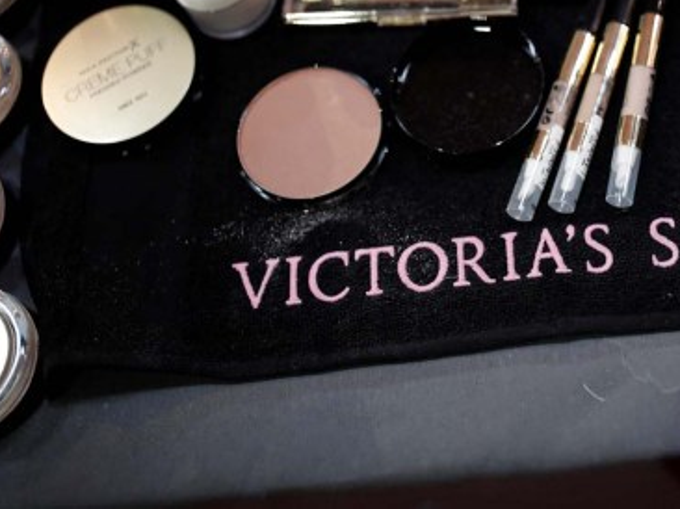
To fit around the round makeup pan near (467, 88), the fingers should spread 7.6cm.
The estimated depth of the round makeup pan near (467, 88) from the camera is 78.9cm.
